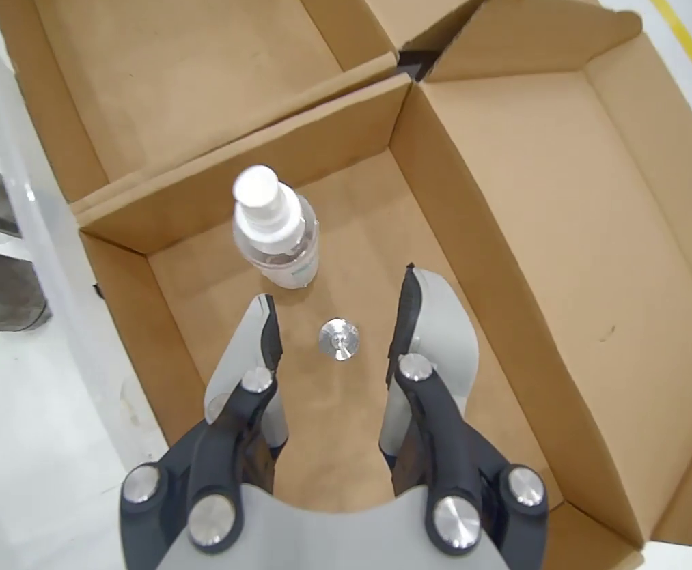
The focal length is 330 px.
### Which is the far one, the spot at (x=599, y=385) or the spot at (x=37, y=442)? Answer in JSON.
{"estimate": "spot at (x=37, y=442)"}

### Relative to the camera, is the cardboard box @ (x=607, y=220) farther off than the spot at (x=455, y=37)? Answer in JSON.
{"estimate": true}

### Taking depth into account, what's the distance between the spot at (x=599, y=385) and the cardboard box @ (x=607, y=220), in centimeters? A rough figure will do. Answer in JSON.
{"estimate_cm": 12}

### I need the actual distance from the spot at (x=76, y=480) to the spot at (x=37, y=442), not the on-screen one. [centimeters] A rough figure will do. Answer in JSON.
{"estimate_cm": 4}

